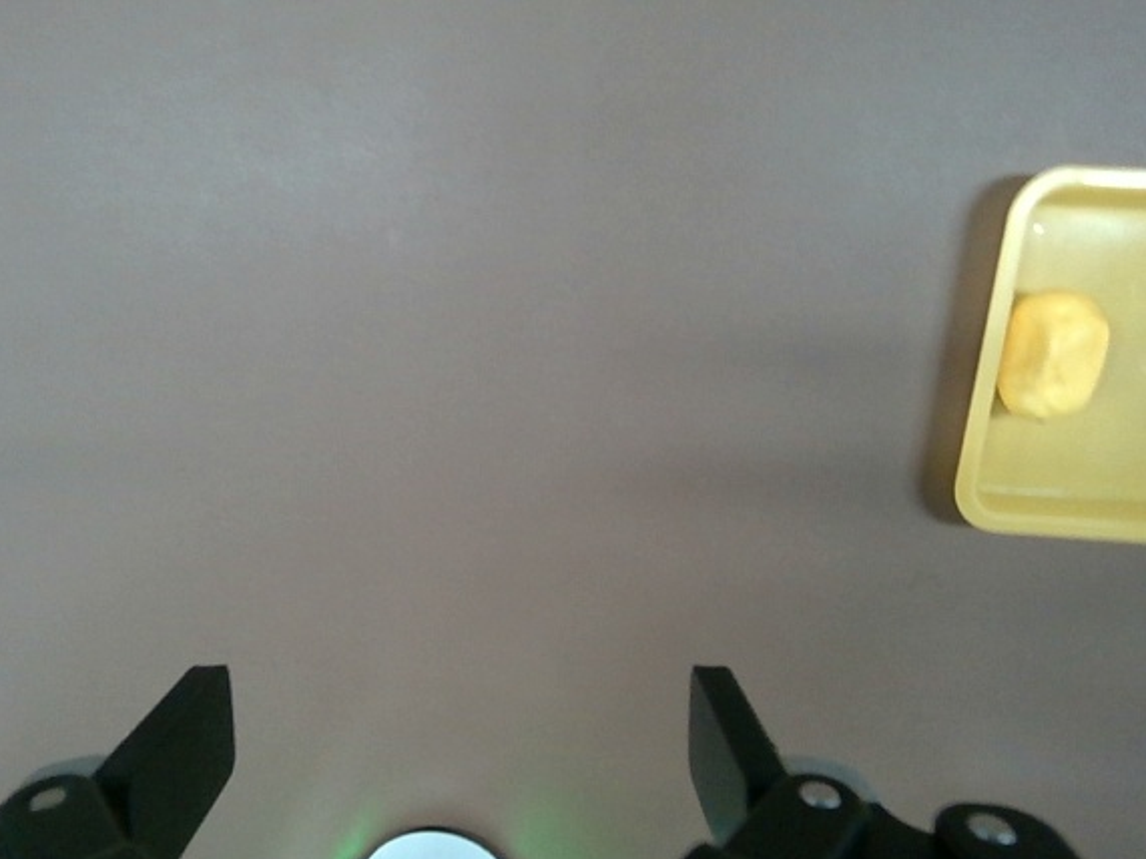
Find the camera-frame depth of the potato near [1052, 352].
Around 526 mm.
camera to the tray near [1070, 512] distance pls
Maybe 582 mm.
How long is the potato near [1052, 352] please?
Estimated 88 mm.
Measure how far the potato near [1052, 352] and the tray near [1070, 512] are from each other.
Approximately 139 mm.
